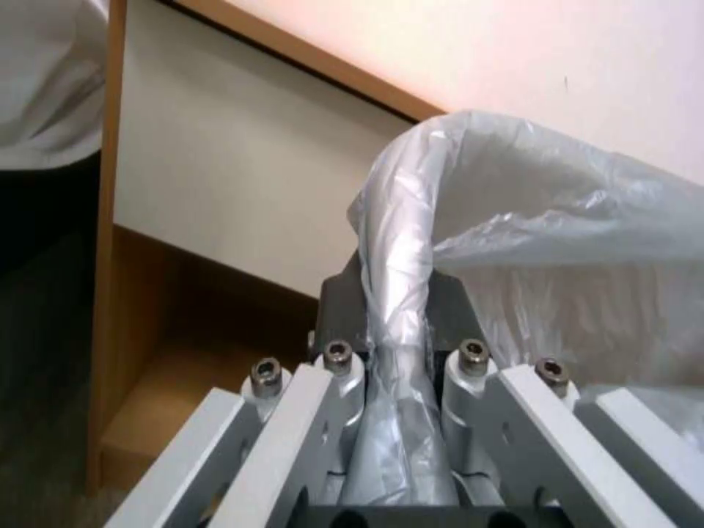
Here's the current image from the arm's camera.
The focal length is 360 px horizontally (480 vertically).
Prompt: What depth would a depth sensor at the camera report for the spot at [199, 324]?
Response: 57.3 cm.

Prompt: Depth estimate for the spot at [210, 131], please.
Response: 28.6 cm.

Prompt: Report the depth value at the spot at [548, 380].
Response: 8.5 cm.

